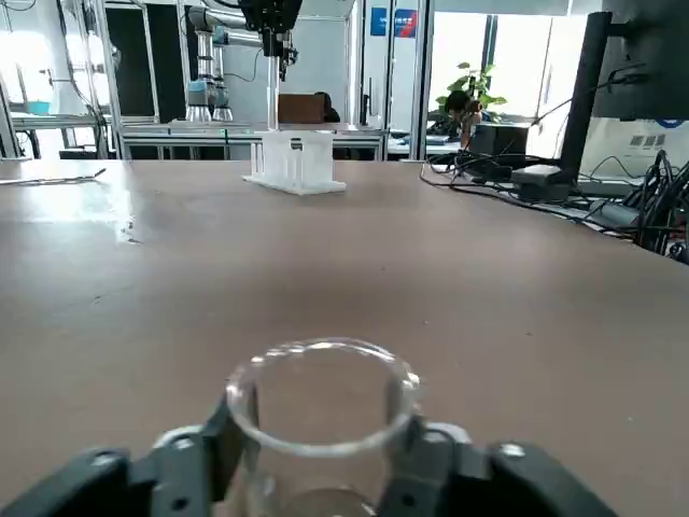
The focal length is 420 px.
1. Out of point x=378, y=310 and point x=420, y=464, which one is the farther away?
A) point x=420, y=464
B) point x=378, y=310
B)
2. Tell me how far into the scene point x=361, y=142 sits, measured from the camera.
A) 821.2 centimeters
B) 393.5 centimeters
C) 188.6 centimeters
C)
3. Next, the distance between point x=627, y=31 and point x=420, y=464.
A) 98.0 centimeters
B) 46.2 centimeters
A)
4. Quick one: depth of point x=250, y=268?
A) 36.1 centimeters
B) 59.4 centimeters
A)
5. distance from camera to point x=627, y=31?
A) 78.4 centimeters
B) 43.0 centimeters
A)
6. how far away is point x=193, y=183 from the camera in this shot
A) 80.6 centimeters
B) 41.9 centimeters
A)
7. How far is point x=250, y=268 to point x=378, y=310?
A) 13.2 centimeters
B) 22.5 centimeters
A)
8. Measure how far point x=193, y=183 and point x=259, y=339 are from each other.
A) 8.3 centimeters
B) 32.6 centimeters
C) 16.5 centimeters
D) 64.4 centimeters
D)
